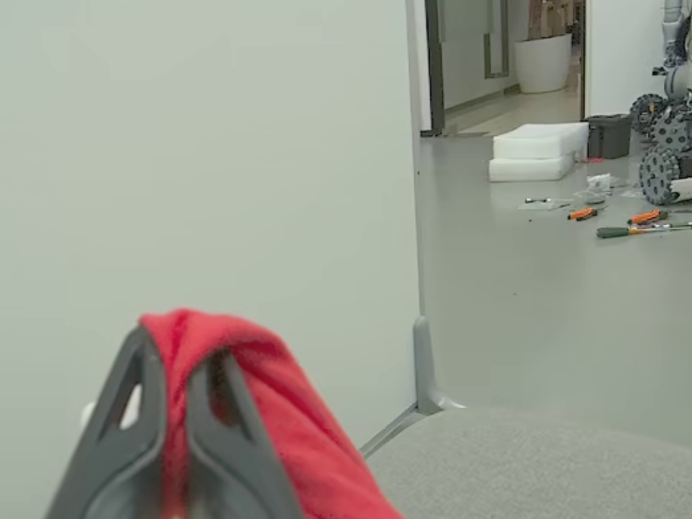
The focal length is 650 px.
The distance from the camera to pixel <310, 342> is 97.5cm.
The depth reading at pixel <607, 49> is 371.4cm.
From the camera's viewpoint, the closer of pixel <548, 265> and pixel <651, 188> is pixel <548, 265>.
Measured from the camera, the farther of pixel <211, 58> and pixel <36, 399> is pixel <211, 58>.
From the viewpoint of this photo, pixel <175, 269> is 74.4cm away.
